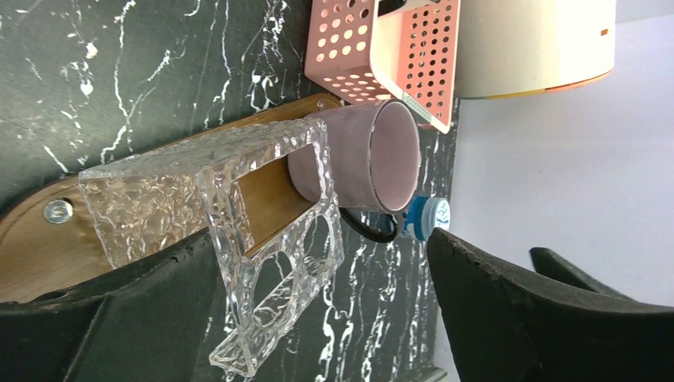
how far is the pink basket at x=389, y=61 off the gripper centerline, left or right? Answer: 8.4 centimeters right
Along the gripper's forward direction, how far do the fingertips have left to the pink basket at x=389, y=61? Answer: approximately 36.2 centimeters
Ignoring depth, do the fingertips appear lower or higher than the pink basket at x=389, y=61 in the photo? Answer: lower
